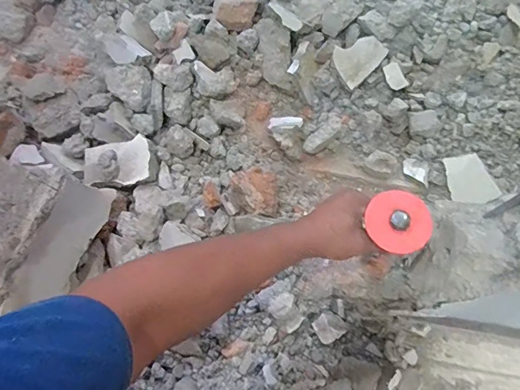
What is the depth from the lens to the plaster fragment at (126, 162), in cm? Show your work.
Opposite edges: (83, 174), (150, 155)
Actual size across the view ≈ 12.6 cm
Size in the image = √((150 − 83)² + (174 − 155)²) = 70 px
Focal length ≈ 420 px
Distance from the camera = focal length × actual size ÷ size in the image = 420 × 12.6 ÷ 70 = 75.6 cm
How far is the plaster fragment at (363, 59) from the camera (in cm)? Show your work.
Opposite edges: (376, 38), (339, 75)
Actual size across the view ≈ 10.1 cm
Size in the image = √((376 − 339)² + (75 − 38)²) = 52 px
Distance from the camera = focal length × actual size ÷ size in the image = 420 × 10.1 ÷ 52 = 81.6 cm
